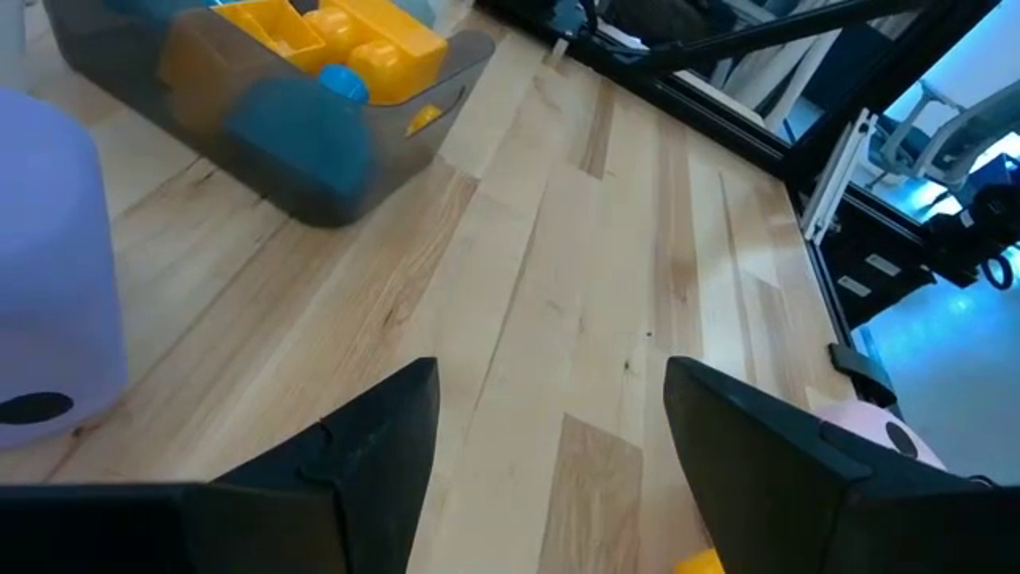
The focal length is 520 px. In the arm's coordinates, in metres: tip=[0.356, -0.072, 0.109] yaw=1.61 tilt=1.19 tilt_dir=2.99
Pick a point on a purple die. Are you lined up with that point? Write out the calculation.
Purple die: pixel (48, 319)
Going straight down, the gripper lands at: (404, 559)
Offset right in the picture ≈ -0.110 m
Offset up in the picture ≈ 0.018 m
Picture right, in the arm's axes = (cos(yaw), sin(yaw)) = (cos(1.61), sin(1.61)) = (-0.039, 0.999)
Picture up, in the arm's axes = (-sin(yaw), cos(yaw)) = (-0.999, -0.039)
Move = offset right × picture right + offset up × picture up = -0.110 × (-0.039, 0.999) + 0.018 × (-0.999, -0.039) = (-0.014, -0.111) m
Target = tip + move = (0.356, -0.072) + (-0.014, -0.111) = (0.342, -0.183) m
Distance to move = √((-0.014)² + (-0.111)²) = 0.112 m
Lined up (within 0.02 m)? 0.112 ≥ 0.02, so no
